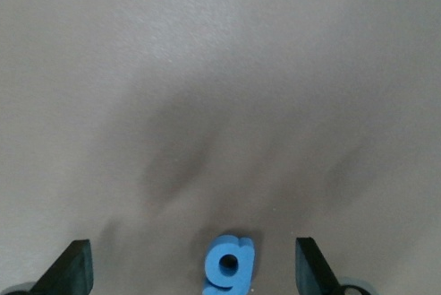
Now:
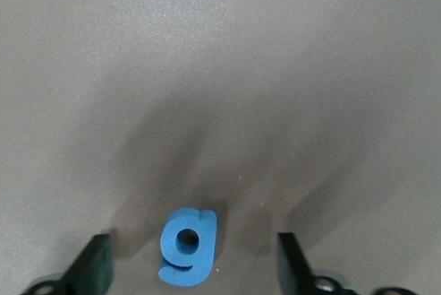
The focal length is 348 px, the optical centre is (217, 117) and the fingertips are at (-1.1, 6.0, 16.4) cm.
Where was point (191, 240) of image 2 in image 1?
[232, 264]
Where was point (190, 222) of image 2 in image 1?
[231, 249]
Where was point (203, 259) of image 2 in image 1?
[242, 280]
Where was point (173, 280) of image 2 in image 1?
out of view
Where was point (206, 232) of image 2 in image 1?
[244, 257]
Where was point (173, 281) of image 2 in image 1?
out of view
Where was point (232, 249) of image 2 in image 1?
[265, 272]
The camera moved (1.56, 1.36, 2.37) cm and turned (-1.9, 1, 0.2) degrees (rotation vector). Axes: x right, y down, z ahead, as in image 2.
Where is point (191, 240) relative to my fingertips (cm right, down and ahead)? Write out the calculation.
Match in image 1: (232, 264)
Lens distortion: small
With the camera's turn undone = (232, 264) rotated by (1.9, -1, -0.2) degrees = (226, 250)
Shift in x = 226 − 191 = 35 px
Pixels from centre = 226 − 217 = 9 px
Depth = (focal length × move right − pixels from centre × move ahead) ÷ shift = (348 × 1.56 − 9 × 2.37) ÷ 35 = (542.88 − 21.33) ÷ 35 = 521.55 ÷ 35 = 14.9 cm
Right of the camera = (x − centre x) × depth ÷ focal length = (191 − 217) × 14.9 ÷ 348 = -1.1 cm
Down from the camera = (y − centre y) × depth ÷ focal length = (240 − 117) × 14.9 ÷ 348 = 5.3 cm
From the fingertips = (right, down, depth) − fingertips = (-1.1, 5.3, 14.9) − (-1.1, 6.0, 16.4) = (0.0, -0.7, -1.5) cm
If I closed now, would that point be between the fingertips? yes
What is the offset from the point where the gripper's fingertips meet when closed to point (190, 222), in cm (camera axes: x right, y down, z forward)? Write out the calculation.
Match in image 1: (231, 249)
Lens distortion: small
With the camera's turn undone = (231, 249) rotated by (1.9, -1, -0.2) degrees = (225, 236)
Shift in x = 225 − 190 = 35 px
Pixels from centre = 225 − 217 = 8 px
Depth = (focal length × move right − pixels from centre × move ahead) ÷ shift = (348 × 1.56 − 8 × 2.37) ÷ 35 = (542.88 − 18.96) ÷ 35 = 523.92 ÷ 35 = 15.0 cm
Right of the camera = (x − centre x) × depth ÷ focal length = (190 − 217) × 15.0 ÷ 348 = -1.2 cm
Down from the camera = (y − centre y) × depth ÷ focal length = (222 − 117) × 15.0 ÷ 348 = 4.5 cm
From the fingertips = (right, down, depth) − fingertips = (-1.2, 4.5, 15.0) − (-1.1, 6.0, 16.4) = (-0.1, -1.5, -1.4) cm
If I closed now, would that point be between the fingertips? maybe
